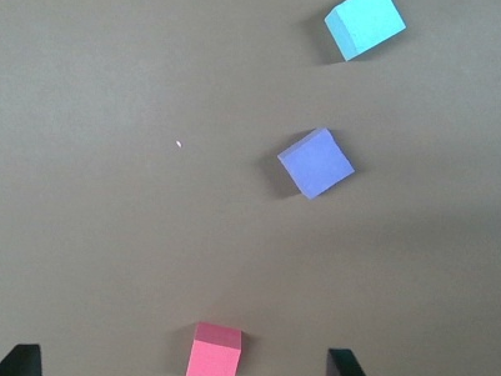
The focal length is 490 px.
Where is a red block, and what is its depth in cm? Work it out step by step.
Location: (215, 356)
Edges: (190, 352), (239, 362)
Size in pixels = √((239 - 190)² + (362 - 352)²) = 50 px
Physical size ≈ 6.3 cm
Distance from the camera = focal length × physical size / size in pixels = 490 × 6.3 / 50 = 61.7 cm
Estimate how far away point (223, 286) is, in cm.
65.4
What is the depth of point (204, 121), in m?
0.623
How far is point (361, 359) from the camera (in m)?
0.661
